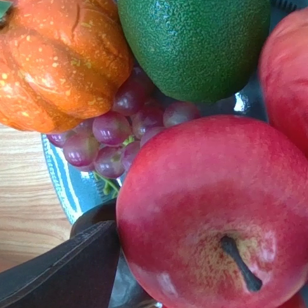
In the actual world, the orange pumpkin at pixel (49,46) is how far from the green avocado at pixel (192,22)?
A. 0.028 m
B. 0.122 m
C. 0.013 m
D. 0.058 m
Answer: D. 0.058 m
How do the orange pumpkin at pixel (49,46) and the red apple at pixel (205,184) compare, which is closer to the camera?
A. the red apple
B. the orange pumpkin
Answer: A. the red apple
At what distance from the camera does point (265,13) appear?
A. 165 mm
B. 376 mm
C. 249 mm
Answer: A. 165 mm
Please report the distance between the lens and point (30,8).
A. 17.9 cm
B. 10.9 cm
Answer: A. 17.9 cm
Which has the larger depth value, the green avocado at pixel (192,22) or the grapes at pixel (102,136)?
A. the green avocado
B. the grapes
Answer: B. the grapes
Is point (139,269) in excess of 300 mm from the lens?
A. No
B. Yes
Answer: A. No
